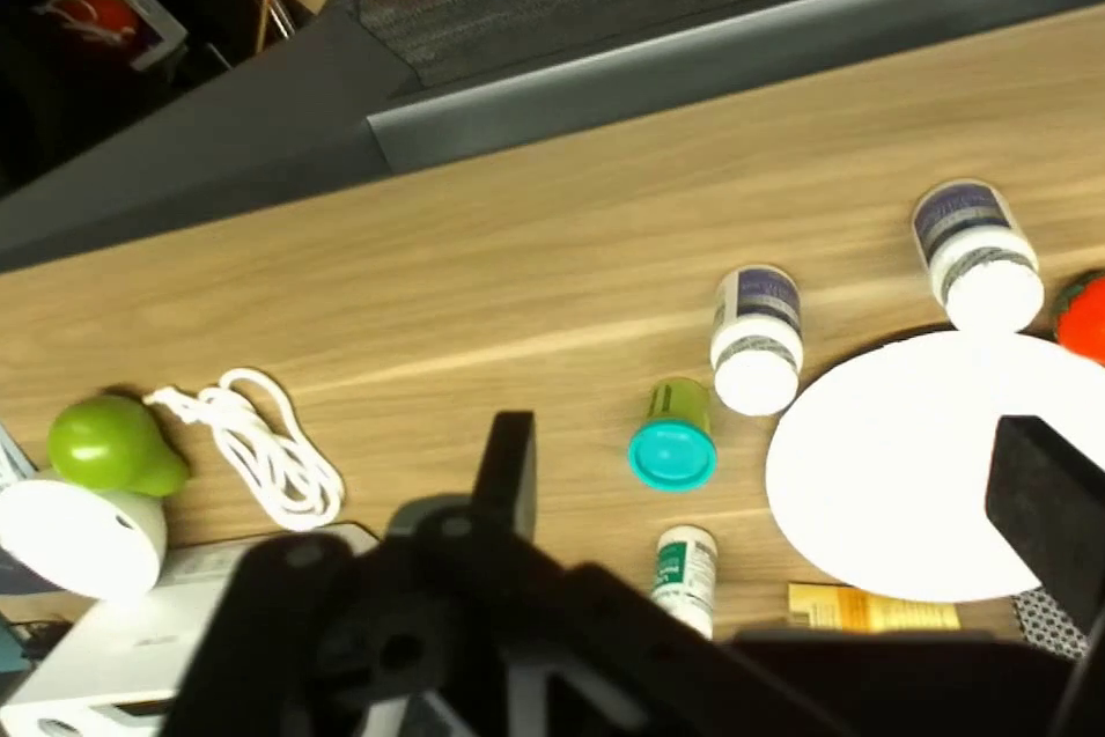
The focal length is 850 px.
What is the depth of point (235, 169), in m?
1.081
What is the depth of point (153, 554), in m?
0.621
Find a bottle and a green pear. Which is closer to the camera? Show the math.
Bottle: at (979, 258), depth ~ 36.7 cm
Green pear: at (110, 451), depth ~ 56.4 cm
Comparison: 36.7 < 56.4
Answer: bottle
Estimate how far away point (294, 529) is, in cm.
63.7
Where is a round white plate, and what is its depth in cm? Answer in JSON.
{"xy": [882, 443], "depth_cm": 52.5}
